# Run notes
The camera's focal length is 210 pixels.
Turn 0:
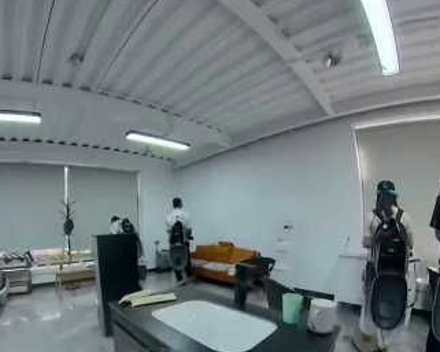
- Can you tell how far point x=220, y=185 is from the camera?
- 15.1 ft.
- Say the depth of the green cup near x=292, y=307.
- 2.0 ft.
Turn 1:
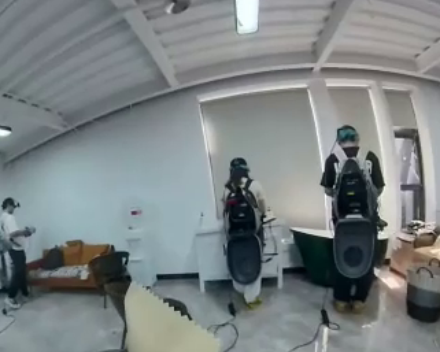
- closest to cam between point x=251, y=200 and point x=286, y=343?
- Point x=286, y=343.
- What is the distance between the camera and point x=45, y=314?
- 5.0 ft.
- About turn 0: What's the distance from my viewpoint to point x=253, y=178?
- 13.5 ft.
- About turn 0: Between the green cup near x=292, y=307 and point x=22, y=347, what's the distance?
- 7.2 ft.
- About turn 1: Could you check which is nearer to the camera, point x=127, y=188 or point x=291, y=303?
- Point x=291, y=303.
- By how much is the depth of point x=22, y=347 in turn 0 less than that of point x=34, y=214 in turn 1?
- 6.7 ft.
